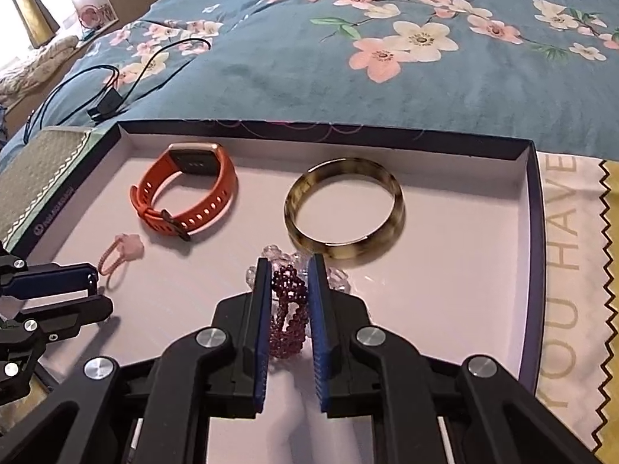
nearest to cam (the tray at (460, 283)|the blue floral cover): The tray
the orange watch grip opening: 65mm
the blue floral cover at (467, 8) distance from the tray at (460, 283): 537mm
